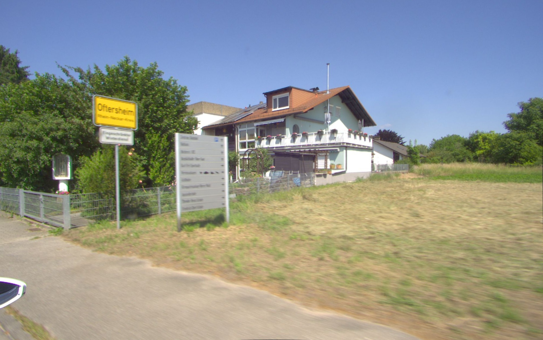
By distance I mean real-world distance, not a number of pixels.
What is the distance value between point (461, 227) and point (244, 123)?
23884 mm

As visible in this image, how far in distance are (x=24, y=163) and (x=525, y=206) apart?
59.7 feet

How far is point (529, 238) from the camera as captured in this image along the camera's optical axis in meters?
6.01

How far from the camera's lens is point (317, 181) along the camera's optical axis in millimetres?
17628

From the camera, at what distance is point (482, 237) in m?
6.04

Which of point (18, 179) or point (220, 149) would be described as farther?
point (18, 179)

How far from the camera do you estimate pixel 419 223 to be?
25.6 feet

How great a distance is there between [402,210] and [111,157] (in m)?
9.51

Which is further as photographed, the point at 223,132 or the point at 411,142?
the point at 411,142

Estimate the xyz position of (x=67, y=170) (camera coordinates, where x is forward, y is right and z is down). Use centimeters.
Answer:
(1057, -778, -18)

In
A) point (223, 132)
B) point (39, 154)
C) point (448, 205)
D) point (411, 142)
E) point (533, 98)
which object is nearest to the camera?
point (39, 154)

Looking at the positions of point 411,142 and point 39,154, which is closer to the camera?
point 39,154

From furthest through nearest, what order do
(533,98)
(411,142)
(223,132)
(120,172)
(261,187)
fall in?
(533,98) > (411,142) > (223,132) > (261,187) > (120,172)

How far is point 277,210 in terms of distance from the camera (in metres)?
10.7

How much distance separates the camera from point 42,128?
960 cm

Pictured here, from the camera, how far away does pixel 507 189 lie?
621 inches

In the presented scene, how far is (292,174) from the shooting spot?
16783mm

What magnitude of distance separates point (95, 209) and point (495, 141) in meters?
71.2

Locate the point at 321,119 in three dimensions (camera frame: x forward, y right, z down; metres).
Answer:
(28.20, 5.04, -5.48)

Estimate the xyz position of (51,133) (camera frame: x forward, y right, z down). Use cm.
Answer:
(994, -791, -143)

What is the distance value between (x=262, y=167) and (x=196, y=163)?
13.0m

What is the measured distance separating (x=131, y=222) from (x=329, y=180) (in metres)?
14.0

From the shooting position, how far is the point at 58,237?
6570 mm
